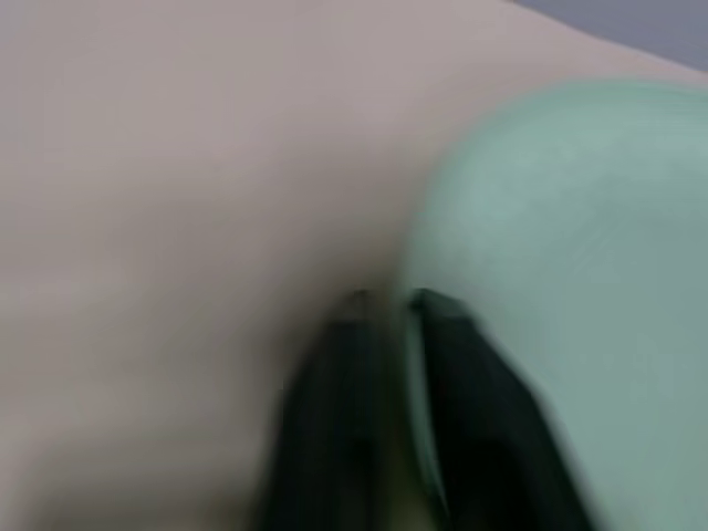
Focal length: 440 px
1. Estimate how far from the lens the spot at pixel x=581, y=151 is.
It's roughly 13.1cm from the lens.
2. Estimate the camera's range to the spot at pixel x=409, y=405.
Somewhere near 8.6cm.
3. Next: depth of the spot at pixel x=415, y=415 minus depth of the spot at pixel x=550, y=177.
Just about -4.0cm.
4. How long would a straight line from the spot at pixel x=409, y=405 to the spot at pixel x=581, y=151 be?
The distance is about 9.6cm.
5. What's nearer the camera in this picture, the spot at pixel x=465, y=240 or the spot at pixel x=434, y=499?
I'd say the spot at pixel x=434, y=499.
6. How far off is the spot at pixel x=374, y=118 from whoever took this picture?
Roughly 11.9cm from the viewpoint.
